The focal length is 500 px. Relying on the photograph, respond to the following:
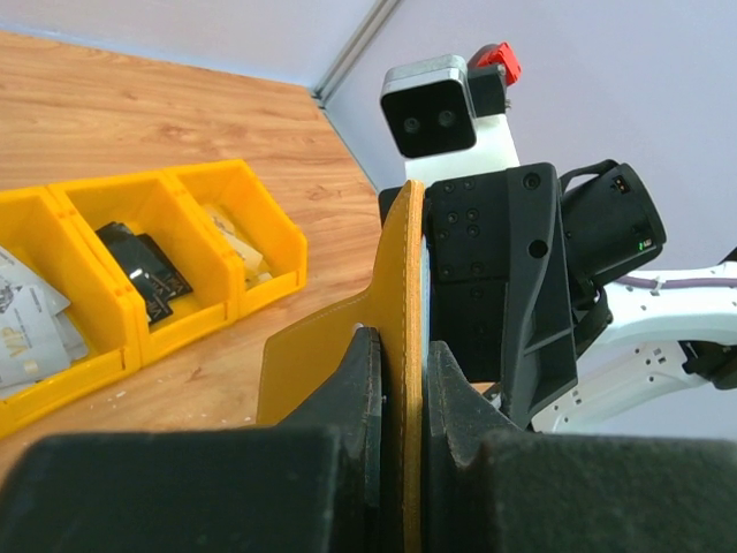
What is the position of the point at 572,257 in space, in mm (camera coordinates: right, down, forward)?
(122, -11, 287)

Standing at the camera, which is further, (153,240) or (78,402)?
(153,240)

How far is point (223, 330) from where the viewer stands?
590 millimetres

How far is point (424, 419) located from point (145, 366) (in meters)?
0.474

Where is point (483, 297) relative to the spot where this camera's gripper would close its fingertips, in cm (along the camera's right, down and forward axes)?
(4.1, -1.0, 8.1)

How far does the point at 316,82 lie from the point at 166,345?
0.760 meters

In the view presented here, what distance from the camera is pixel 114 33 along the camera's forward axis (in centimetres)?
73.9

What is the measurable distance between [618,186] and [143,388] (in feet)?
1.486

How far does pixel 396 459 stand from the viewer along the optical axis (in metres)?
0.096

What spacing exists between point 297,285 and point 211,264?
0.131 metres

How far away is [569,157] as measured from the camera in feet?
2.726

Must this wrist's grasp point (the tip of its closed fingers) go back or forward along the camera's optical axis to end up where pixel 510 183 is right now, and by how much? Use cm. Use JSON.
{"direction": "forward", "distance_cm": 6.6}

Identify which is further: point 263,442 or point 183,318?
point 183,318

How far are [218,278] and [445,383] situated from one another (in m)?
0.486

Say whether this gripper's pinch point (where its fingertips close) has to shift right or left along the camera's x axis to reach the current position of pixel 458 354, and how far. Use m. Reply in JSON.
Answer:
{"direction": "right", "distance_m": 0.031}

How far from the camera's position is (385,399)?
0.360 feet

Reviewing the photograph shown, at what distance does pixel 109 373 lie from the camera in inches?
17.91

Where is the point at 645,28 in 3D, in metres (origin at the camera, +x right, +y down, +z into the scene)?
(0.426, -0.383, 0.728)

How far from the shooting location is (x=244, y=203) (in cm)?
67.0

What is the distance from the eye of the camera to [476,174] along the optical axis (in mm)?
231

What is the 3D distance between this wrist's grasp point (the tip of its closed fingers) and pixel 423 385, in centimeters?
4.0

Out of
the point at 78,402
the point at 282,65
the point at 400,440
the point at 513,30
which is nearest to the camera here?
the point at 400,440

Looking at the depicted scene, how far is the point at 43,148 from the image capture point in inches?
23.13

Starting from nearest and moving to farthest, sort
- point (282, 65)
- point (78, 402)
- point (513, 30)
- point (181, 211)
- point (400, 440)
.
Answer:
point (400, 440), point (78, 402), point (181, 211), point (513, 30), point (282, 65)

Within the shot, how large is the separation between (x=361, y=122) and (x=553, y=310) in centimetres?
94.1

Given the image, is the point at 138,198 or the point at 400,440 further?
the point at 138,198

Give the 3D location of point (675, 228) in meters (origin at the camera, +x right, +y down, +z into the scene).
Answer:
(0.489, -0.076, 0.749)
